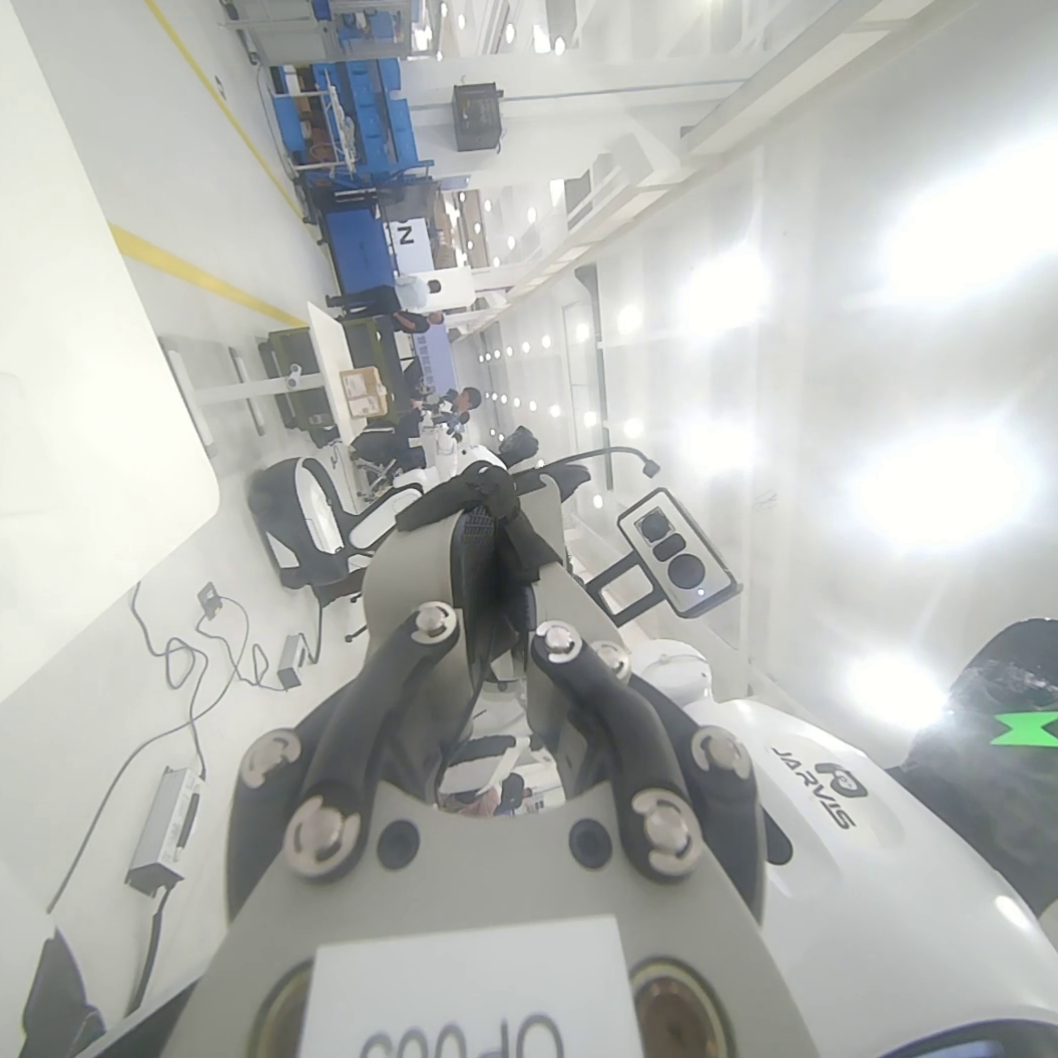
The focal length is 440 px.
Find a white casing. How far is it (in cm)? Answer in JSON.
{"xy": [892, 902], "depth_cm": 29.3}
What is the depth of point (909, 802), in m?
0.36
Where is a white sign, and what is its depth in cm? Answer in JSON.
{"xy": [406, 236], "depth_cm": 595.5}
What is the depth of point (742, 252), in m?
4.37
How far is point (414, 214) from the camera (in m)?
5.85
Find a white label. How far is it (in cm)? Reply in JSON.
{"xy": [461, 986], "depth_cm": 5.1}
